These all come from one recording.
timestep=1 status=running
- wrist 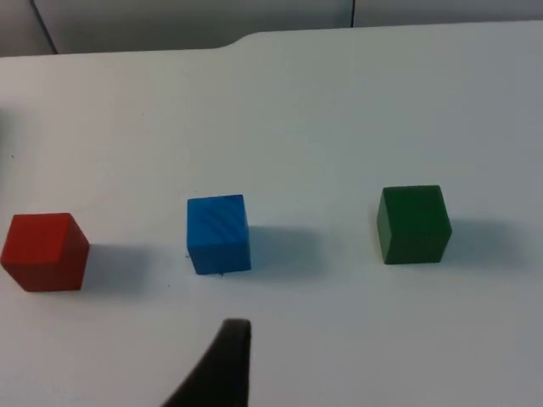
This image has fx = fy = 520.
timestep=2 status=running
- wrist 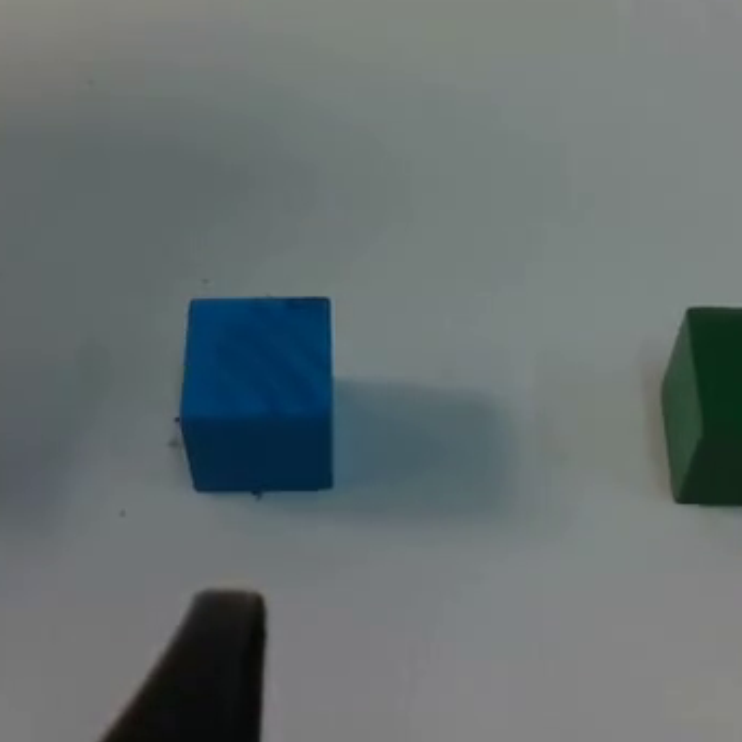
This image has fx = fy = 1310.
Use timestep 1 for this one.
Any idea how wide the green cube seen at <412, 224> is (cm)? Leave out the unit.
6.5
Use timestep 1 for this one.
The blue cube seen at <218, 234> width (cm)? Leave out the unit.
5.1
